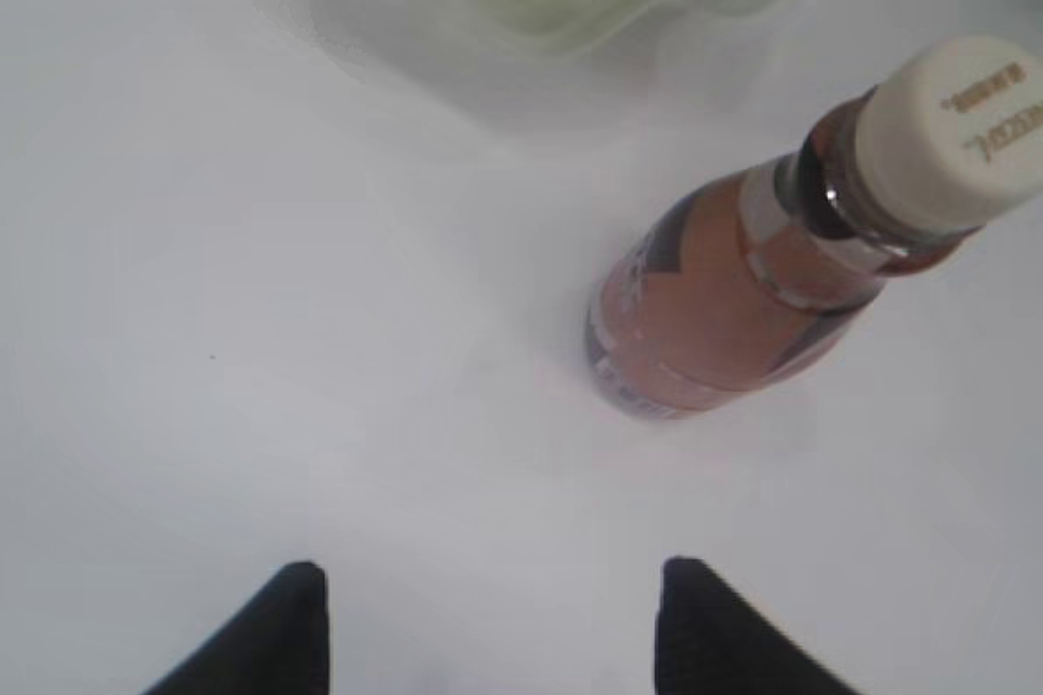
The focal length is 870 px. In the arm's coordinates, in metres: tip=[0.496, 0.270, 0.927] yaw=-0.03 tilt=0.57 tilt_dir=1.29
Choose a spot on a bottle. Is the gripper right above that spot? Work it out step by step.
Bottle: at (747, 283)
Where the gripper would land: (407, 586)
Error right in the picture ~ 0.068 m
Error up in the picture ~ 0.071 m
Picture right, in the arm's axes = (cos(yaw), sin(yaw)) = (cos(-0.03), sin(-0.03)) = (1.000, -0.030)
Picture up, in the arm's axes = (-sin(yaw), cos(yaw)) = (0.030, 1.000)
Move = error right * picture right + error up * picture up = 0.068 * (1.000, -0.030) + 0.071 * (0.030, 1.000) = (0.070, 0.069) m
Target = tip + move = (0.496, 0.270) + (0.070, 0.069) = (0.566, 0.339) m
Length of the move = sqrt(0.070**2 + 0.069**2) = 0.098 m
Lined up (within 0.02 m)? 0.098 >= 0.02, so no
